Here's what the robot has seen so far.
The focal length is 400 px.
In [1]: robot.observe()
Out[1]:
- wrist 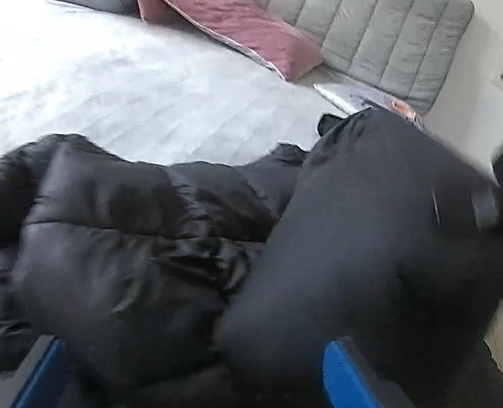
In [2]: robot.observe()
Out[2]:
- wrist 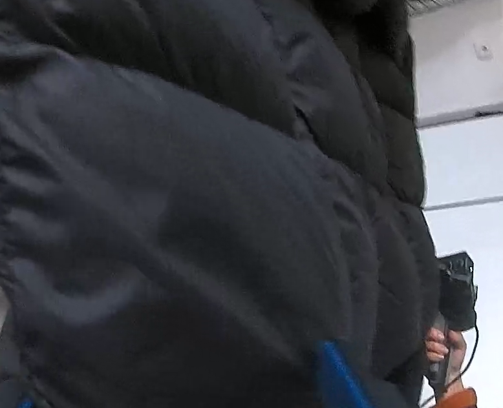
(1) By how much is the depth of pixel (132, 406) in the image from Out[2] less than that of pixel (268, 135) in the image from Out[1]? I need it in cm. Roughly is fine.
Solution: 80
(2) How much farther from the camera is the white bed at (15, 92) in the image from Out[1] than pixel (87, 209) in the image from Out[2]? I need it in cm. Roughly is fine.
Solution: 56
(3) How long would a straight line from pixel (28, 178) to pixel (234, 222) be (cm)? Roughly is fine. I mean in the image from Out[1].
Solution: 19
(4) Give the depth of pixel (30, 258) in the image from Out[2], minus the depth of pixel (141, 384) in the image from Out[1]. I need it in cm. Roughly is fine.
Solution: -12
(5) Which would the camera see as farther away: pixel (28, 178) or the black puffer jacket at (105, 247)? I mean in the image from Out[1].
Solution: pixel (28, 178)
